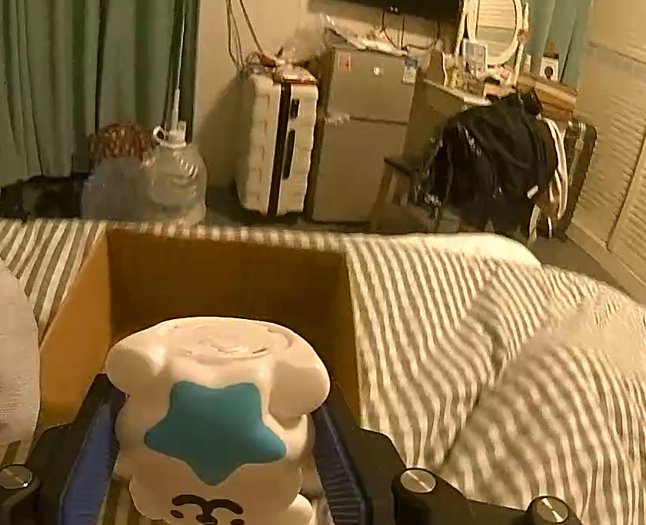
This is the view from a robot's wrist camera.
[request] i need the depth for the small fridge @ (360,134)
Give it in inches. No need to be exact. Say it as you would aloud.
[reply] seventy-eight inches
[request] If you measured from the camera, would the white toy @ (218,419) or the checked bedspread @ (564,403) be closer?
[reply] the white toy
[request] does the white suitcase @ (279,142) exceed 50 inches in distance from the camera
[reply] yes
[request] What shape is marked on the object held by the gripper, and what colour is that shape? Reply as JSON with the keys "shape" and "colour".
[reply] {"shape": "star", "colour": "teal"}
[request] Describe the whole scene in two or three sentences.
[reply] A gripper holds a white cartoon-like object at an open cardboard box resting on a bed. Behind the bed are large clear plastic bottles, a suitcase, a small fridge, and a chair draped with dark clothing. Green curtains hang at the left, and a mirror stands on a desk at the back right.
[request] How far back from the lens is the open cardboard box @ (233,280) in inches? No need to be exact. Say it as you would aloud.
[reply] seventeen inches
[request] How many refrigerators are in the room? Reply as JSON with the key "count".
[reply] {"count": 1}
